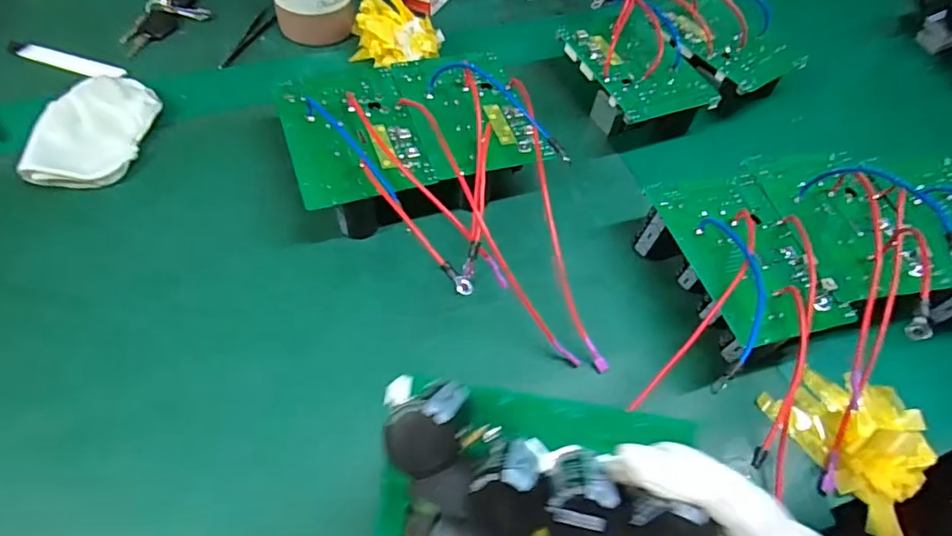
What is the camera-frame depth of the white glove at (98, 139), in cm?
50.6
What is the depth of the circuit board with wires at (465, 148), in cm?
46.3
